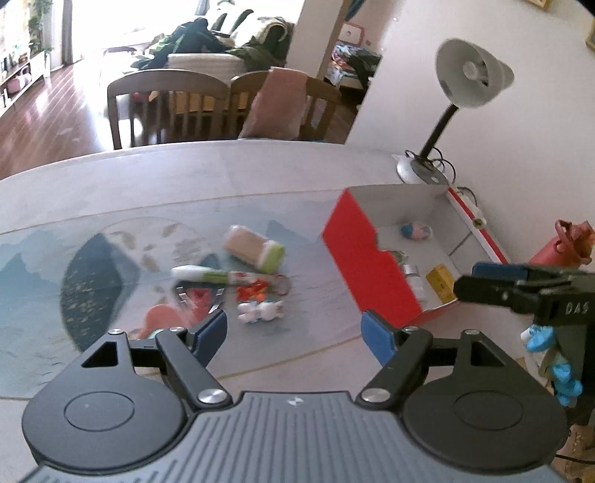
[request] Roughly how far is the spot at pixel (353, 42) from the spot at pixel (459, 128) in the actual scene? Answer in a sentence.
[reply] They're about 4445 millimeters apart.
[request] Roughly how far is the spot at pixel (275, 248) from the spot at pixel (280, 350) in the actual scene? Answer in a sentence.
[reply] They're about 129 millimeters apart.
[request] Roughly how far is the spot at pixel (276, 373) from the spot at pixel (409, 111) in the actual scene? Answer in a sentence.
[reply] They're about 983 millimeters apart.
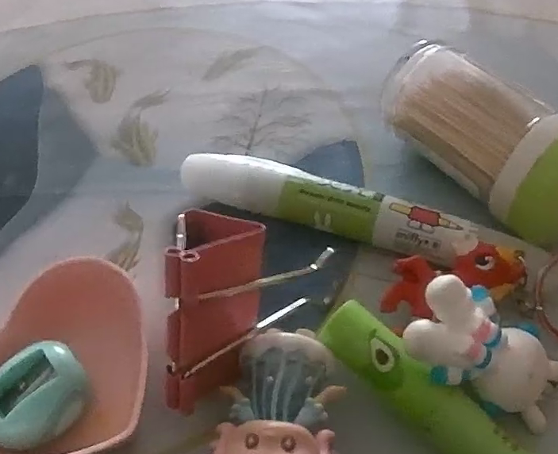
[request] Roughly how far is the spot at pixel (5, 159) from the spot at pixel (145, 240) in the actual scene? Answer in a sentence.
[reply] They're about 96 millimeters apart.
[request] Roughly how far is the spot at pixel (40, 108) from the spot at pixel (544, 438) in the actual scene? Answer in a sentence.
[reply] They're about 262 millimeters apart.
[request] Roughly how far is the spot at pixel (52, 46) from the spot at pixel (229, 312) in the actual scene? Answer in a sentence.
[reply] They're about 230 millimeters apart.
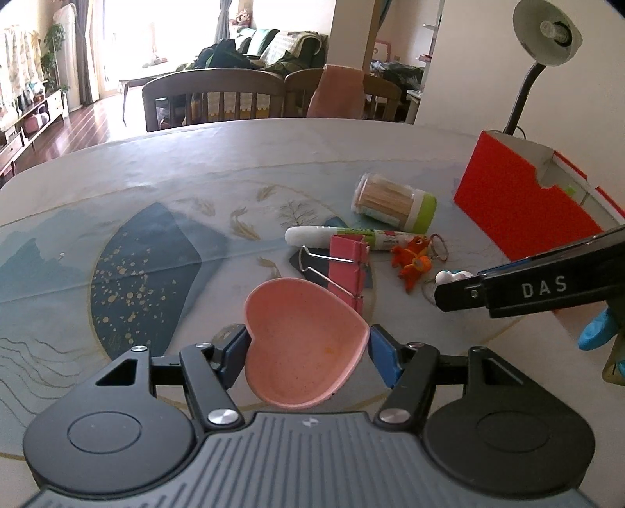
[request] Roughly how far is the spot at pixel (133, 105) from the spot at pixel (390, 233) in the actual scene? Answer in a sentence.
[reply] They're about 3393 millimeters apart.
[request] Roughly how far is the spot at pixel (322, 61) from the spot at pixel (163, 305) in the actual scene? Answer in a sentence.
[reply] They're about 1985 millimeters apart.
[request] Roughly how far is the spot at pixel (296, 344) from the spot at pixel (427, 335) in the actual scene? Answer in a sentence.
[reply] They're about 111 millimeters apart.
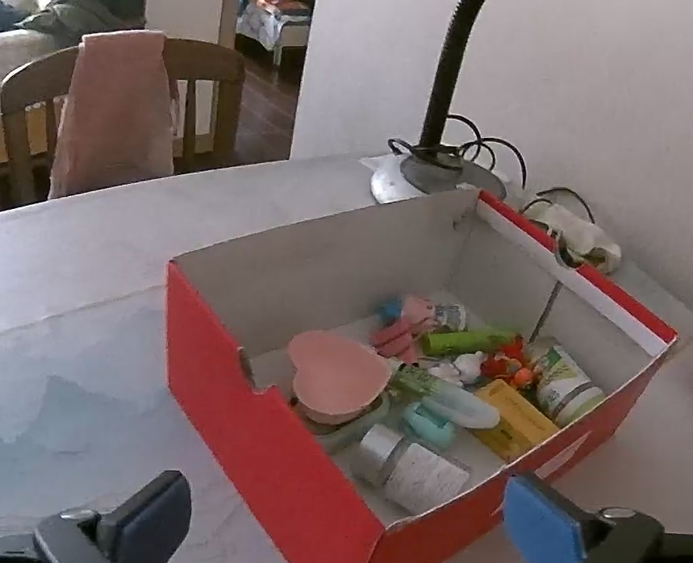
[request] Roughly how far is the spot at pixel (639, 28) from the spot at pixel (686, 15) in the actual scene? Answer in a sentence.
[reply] They're about 66 millimeters apart.
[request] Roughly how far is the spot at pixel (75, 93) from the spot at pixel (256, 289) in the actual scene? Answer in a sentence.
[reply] They're about 701 millimeters apart.
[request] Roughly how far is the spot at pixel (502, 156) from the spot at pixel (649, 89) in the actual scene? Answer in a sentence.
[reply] They're about 251 millimeters apart.
